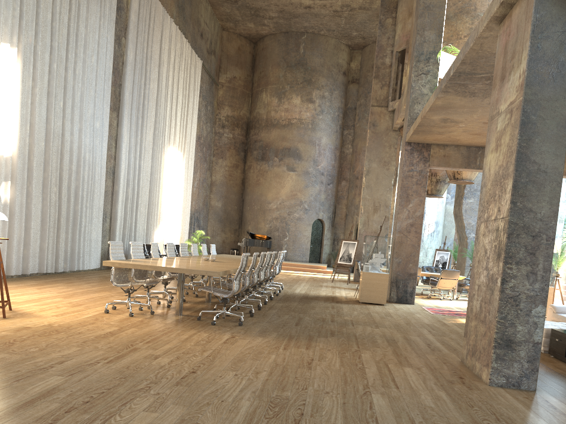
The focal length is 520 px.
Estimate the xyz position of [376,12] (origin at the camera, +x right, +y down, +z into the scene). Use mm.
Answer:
(4049, -8600, 24233)

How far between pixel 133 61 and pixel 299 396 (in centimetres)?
1415

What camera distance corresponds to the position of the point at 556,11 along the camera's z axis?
5.11 m

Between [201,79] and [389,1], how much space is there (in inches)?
340

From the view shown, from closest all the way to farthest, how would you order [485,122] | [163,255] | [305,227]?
1. [485,122]
2. [163,255]
3. [305,227]

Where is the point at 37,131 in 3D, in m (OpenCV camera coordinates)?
(-5.14, -1.68, 11.26)

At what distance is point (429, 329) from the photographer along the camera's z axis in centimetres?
847

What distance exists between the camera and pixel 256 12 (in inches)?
996

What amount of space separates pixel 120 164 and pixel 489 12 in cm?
1175

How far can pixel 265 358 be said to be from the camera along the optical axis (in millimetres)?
5282

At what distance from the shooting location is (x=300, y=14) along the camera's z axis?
25.1m

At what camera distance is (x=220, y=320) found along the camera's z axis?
7.50m

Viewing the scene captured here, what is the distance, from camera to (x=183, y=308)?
840 centimetres

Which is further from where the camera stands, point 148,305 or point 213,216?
point 213,216

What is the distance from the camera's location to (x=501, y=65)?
5.93 meters

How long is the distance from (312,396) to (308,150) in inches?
912

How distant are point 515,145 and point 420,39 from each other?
339 inches

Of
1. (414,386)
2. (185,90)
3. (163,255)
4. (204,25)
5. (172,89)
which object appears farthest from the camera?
(204,25)

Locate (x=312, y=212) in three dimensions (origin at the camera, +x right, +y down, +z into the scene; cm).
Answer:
(151, 6, 2674)

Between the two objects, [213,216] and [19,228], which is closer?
[19,228]

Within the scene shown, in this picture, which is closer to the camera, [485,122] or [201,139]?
[485,122]

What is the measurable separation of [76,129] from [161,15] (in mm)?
7102

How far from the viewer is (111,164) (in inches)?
600
